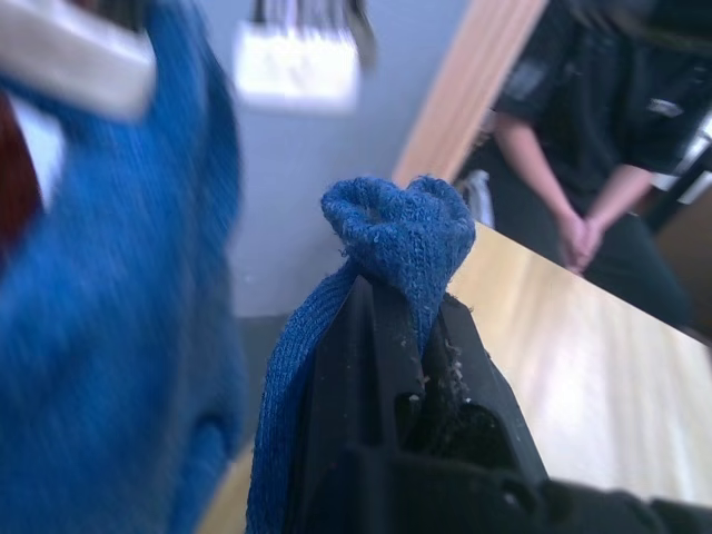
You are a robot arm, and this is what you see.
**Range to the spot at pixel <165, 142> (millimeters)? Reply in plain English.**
The camera is separated from the spot at pixel <165, 142> by 83 millimeters.

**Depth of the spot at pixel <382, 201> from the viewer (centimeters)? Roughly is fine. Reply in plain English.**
The range from the camera to the spot at pixel <382, 201> is 9 centimeters.

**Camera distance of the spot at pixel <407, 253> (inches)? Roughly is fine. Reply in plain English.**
From where the picture was taken, the spot at pixel <407, 253> is about 3 inches away.

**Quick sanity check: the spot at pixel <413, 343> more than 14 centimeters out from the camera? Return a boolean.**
false

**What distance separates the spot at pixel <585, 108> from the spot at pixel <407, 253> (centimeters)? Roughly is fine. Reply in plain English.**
The estimated distance from the spot at pixel <407, 253> to the spot at pixel <585, 108> is 104 centimeters.

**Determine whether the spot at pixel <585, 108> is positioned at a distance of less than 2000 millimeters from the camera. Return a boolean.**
true

